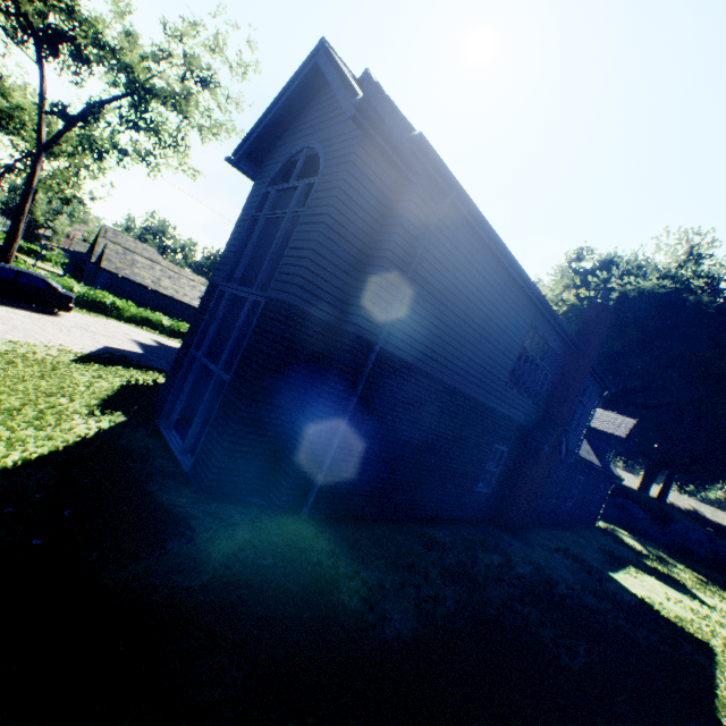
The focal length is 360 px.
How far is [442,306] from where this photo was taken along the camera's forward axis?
8.03 m

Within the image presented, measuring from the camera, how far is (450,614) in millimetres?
6004

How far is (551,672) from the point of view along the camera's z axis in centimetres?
563

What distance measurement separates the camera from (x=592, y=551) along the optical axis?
48.8 ft

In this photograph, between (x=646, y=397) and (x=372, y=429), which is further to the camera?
(x=646, y=397)

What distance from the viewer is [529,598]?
306 inches

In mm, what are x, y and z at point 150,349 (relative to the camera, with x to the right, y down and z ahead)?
(-9897, -607, 16891)

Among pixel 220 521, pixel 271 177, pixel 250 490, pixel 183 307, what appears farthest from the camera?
pixel 183 307

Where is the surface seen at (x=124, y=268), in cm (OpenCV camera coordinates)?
(-2037, -808, 3097)

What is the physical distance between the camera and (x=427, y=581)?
6.41 meters

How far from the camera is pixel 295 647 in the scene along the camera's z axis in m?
3.97

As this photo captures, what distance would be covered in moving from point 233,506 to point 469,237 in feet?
23.4

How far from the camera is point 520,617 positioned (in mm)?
6895

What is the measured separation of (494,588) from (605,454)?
1831 cm

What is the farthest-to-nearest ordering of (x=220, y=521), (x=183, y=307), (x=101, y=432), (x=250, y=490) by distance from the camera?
(x=183, y=307), (x=101, y=432), (x=250, y=490), (x=220, y=521)

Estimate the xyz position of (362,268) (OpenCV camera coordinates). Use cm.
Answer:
(-1, -183, 702)

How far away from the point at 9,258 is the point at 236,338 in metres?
23.7

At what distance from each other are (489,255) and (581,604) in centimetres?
855

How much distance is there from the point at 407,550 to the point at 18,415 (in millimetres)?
7921

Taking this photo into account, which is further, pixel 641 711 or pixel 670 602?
pixel 670 602

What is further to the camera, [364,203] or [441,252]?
[441,252]

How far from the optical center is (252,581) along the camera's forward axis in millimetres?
4484

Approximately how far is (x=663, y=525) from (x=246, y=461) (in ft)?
129
